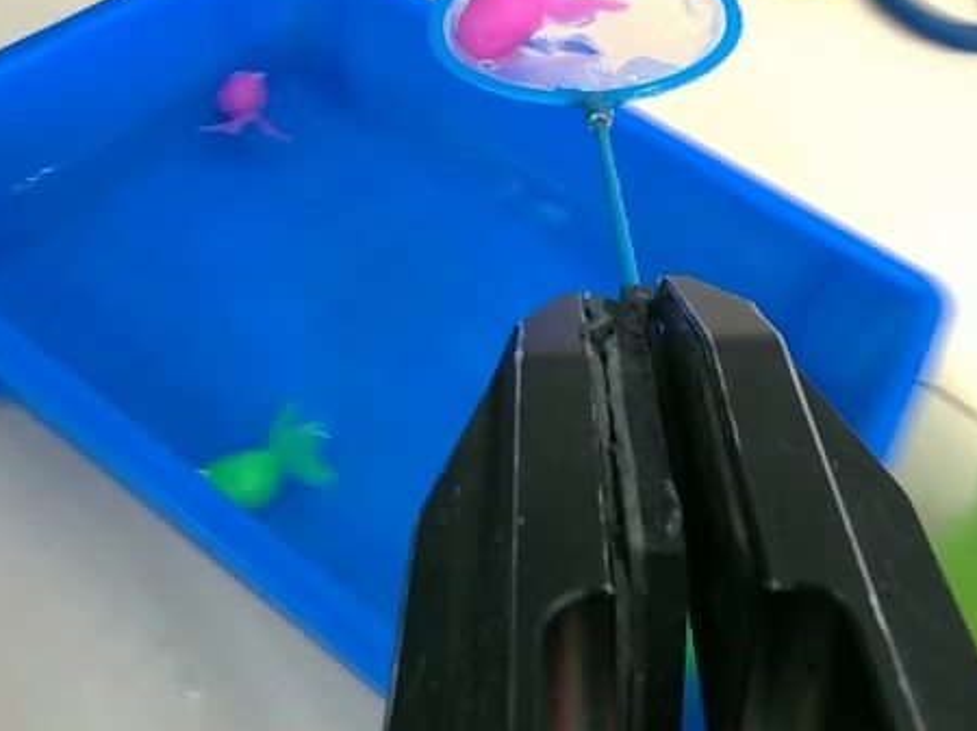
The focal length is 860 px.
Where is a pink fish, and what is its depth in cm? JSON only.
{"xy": [242, 96], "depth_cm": 32.3}
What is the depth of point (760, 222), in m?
0.280
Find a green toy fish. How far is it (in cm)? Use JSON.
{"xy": [246, 476], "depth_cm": 23.9}
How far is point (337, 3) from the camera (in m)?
0.325
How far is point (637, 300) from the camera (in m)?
0.086
